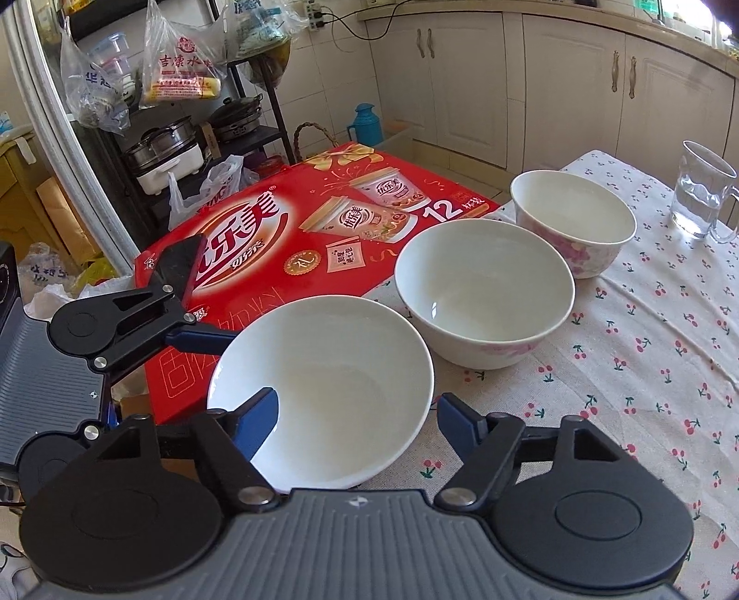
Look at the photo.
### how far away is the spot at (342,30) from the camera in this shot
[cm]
120.5

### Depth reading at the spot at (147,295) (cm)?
17.8

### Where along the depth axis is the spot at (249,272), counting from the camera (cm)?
36.4

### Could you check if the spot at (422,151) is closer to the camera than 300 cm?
yes

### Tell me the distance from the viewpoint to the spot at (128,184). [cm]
89.9

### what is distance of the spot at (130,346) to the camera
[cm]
14.9

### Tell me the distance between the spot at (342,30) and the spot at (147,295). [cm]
168.9

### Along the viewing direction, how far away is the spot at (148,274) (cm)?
40.6

